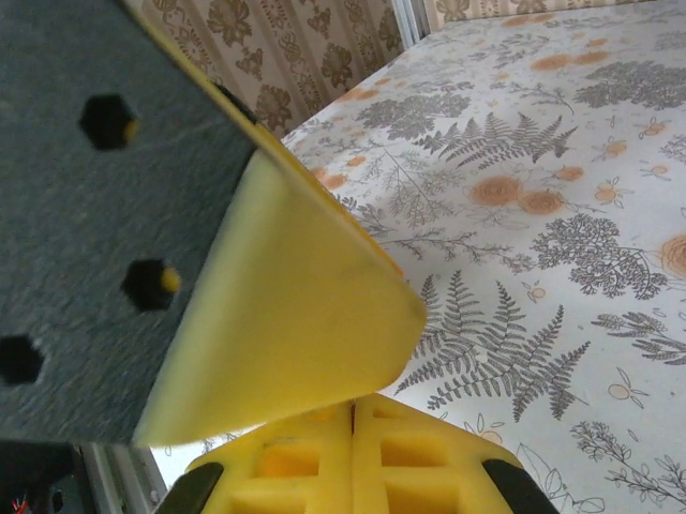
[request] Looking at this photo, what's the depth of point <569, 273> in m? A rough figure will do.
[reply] 0.26
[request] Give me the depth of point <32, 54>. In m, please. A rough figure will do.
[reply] 0.04
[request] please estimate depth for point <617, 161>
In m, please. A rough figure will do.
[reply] 0.32
